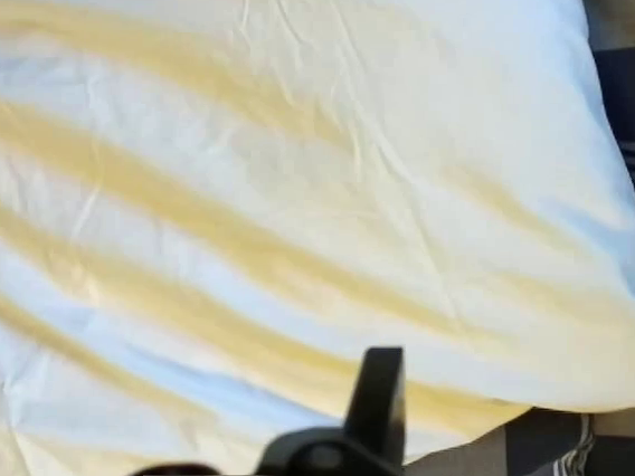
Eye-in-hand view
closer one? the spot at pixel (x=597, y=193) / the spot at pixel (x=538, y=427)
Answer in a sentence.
The spot at pixel (x=597, y=193) is in front.

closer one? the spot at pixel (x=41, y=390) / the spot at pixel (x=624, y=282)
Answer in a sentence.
The spot at pixel (x=624, y=282) is in front.

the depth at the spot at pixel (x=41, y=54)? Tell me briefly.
Maybe 0.556 m.

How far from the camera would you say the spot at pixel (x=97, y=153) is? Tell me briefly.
Approximately 0.548 m.

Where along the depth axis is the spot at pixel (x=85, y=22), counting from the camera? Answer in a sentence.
Its depth is about 0.536 m.

